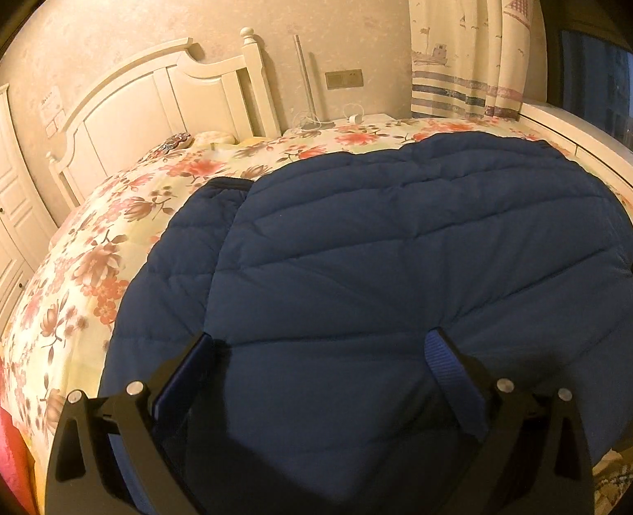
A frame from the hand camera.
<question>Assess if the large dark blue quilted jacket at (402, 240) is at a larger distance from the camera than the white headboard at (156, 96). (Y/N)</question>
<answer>N</answer>
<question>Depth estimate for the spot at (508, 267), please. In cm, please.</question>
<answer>Estimated at 11.3 centimetres.</answer>
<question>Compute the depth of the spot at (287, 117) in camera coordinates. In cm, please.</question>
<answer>About 109.3 centimetres from the camera.</answer>
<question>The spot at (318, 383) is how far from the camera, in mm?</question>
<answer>Close to 95 millimetres.</answer>
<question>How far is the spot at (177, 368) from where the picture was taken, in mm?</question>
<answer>I'd say 79 millimetres.</answer>
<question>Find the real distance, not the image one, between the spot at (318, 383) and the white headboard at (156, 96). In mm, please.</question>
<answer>1387 millimetres or so.</answer>
